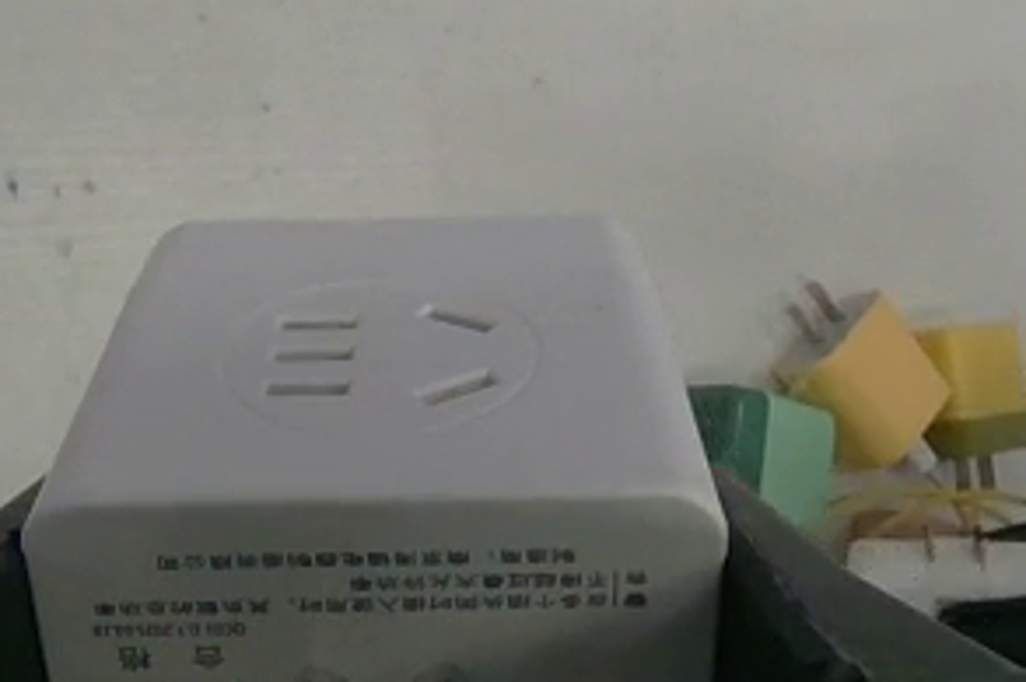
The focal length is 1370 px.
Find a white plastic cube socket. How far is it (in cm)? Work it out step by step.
Pixel: (376, 456)
Edge pixels: (37, 605), (716, 593)
Apparent size = √((716 - 37)² + (605 - 593)²) = 679 px
Real size ≈ 5.8 cm
Distance = focal length · real size / apparent size = 1370 · 5.8 / 679 = 11.7 cm
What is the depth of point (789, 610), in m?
0.099
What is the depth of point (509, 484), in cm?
11.3
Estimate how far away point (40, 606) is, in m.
0.117
